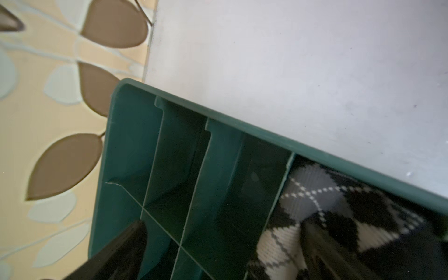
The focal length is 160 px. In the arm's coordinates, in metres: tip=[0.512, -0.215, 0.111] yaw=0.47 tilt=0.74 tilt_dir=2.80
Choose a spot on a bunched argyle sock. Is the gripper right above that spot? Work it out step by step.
Bunched argyle sock: pixel (327, 206)
Where the gripper would land: (265, 193)
Gap right in the picture ~ 0.054 m
Gap up in the picture ~ 0.016 m (as if seen from straight overhead; perspective puts the point's pixel below the landing spot)
Picture right, in the arm's axes = (cos(yaw), sin(yaw)) = (cos(0.47), sin(0.47)) = (0.892, 0.453)
Picture up, in the arm's axes = (-sin(yaw), cos(yaw)) = (-0.453, 0.892)
Move = gap right * picture right + gap up * picture up = 0.054 * (0.892, 0.453) + 0.016 * (-0.453, 0.892) = (0.041, 0.039) m
Target = tip + move = (0.512, -0.215) + (0.041, 0.039) = (0.553, -0.176) m
Length of the move = sqrt(0.041**2 + 0.039**2) = 0.057 m
Lined up (within 0.02 m)? 0.057 >= 0.02, so no
